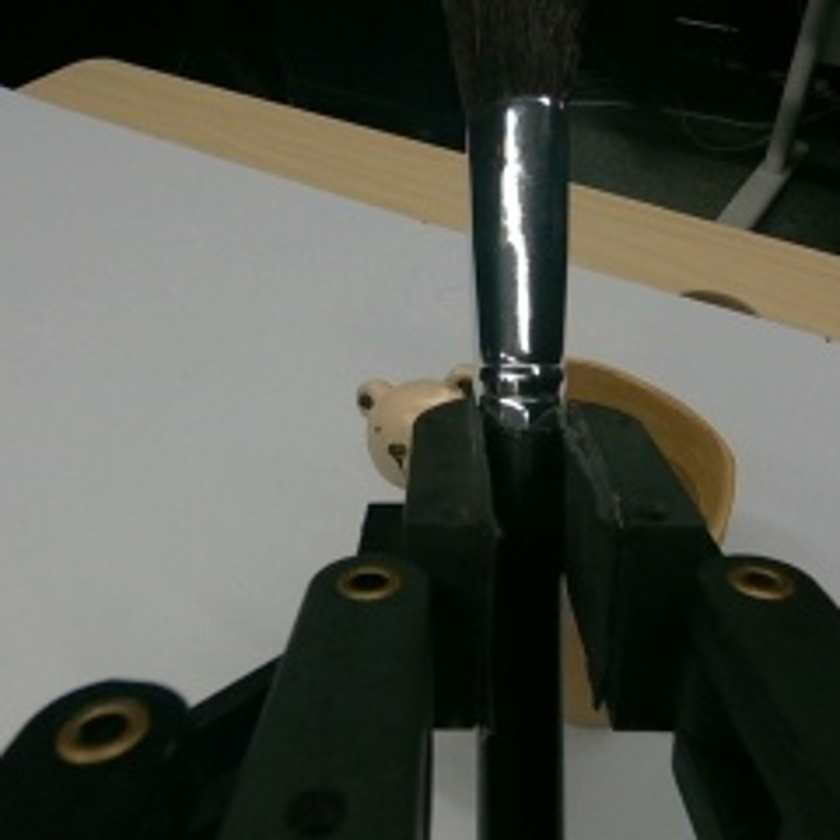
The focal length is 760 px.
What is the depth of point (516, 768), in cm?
8.7
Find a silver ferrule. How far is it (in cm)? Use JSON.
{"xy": [516, 131], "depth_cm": 8.6}
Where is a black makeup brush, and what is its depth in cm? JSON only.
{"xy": [512, 36], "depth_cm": 8.5}
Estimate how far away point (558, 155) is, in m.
0.087
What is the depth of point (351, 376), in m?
0.317
